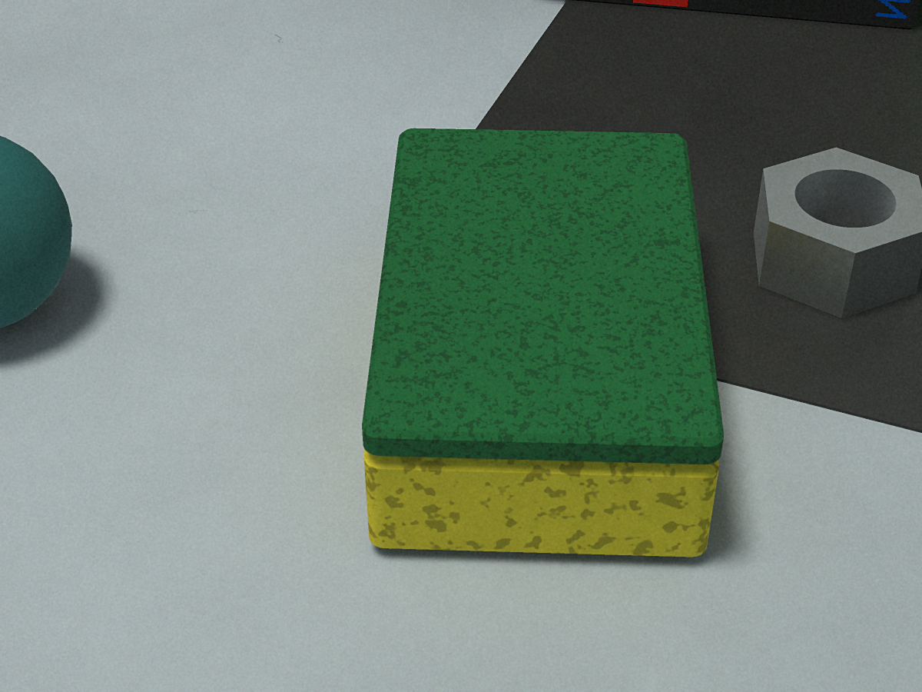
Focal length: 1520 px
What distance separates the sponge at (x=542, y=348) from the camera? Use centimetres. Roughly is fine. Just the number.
26
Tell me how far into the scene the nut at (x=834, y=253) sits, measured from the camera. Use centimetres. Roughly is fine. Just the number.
30
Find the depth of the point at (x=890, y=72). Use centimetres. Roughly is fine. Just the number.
38
